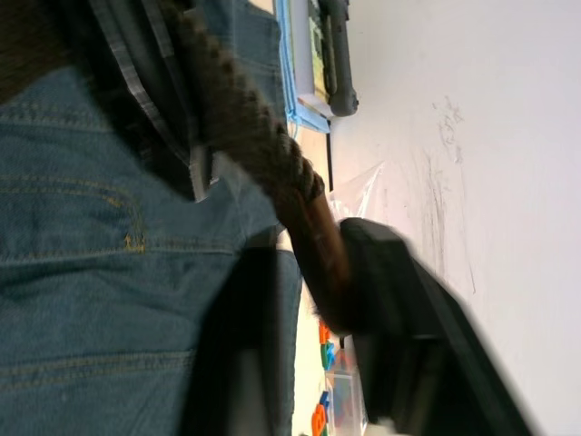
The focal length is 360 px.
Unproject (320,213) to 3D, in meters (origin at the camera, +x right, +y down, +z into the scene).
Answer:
(0.007, 0.000, 0.081)

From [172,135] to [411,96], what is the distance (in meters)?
0.650

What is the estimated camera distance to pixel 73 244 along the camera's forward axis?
19.9 centimetres

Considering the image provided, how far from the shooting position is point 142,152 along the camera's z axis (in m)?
0.098

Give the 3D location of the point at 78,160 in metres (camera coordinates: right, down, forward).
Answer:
(-0.123, -0.032, 0.207)

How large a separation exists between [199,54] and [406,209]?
0.631 m

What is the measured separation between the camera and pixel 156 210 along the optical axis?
263mm

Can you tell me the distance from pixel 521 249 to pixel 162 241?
0.584m

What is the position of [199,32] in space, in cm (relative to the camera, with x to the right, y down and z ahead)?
(-2.0, -4.1, 8.0)

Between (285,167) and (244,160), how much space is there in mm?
12

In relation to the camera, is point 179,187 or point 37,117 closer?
point 179,187

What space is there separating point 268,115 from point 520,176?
0.643 metres

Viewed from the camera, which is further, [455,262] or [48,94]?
[455,262]

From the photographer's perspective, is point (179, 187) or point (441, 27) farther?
point (441, 27)

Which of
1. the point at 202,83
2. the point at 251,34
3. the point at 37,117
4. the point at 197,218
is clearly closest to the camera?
the point at 202,83

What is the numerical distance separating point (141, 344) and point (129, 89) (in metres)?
0.205

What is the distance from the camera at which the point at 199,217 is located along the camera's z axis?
1.016 feet

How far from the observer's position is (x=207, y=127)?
9.0 cm

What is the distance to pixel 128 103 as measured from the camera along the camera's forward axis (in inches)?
3.37

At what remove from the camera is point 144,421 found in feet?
0.789

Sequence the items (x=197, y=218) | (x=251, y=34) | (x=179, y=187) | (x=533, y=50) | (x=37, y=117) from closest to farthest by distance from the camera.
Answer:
(x=179, y=187)
(x=37, y=117)
(x=197, y=218)
(x=251, y=34)
(x=533, y=50)

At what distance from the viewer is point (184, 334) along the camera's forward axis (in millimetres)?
274

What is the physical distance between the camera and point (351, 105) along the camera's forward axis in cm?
59.9
